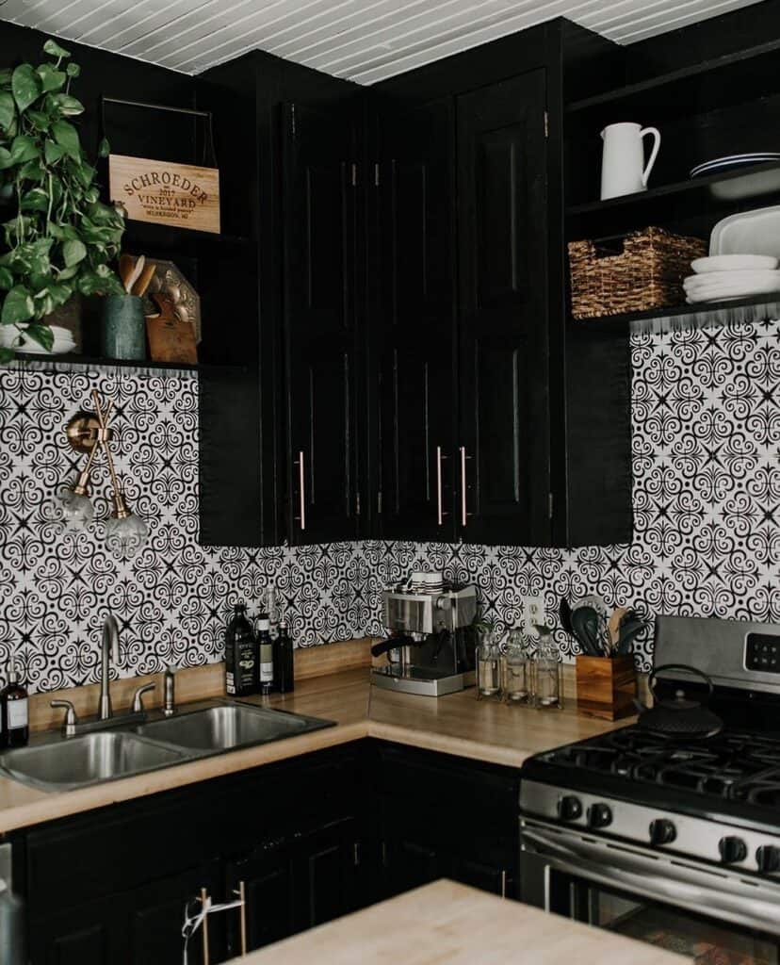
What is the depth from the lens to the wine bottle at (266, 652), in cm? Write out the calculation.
Edges: (263, 609), (267, 694)
Physical span across the line of sight ≈ 25.2 cm
Apparent span = √((267 − 263)² + (694 − 609)²) = 85 px
Focal length ≈ 1110 px
Distance from the camera = focal length × physical span ÷ apparent span = 1110 × 25.2 ÷ 85 = 329.1 cm
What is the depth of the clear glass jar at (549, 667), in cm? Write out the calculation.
Edges: (546, 626), (547, 707)
Physical span across the line of sight ≈ 22.6 cm
Apparent span = √((547 − 546)² + (707 − 626)²) = 81 px
Distance from the camera = focal length × physical span ÷ apparent span = 1110 × 22.6 ÷ 81 = 309.7 cm
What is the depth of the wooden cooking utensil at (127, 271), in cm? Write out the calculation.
Edges: (130, 256), (125, 292)
Physical span across the line of sight ≈ 9.8 cm
Apparent span = √((130 − 125)² + (292 − 256)²) = 36 px
Distance from the camera = focal length × physical span ÷ apparent span = 1110 × 9.8 ÷ 36 = 302.2 cm
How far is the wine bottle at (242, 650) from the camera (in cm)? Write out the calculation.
Edges: (239, 603), (241, 697)
Physical span across the line of sight ≈ 27.9 cm
Apparent span = √((241 − 239)² + (697 − 603)²) = 94 px
Distance from the camera = focal length × physical span ÷ apparent span = 1110 × 27.9 ÷ 94 = 329.5 cm
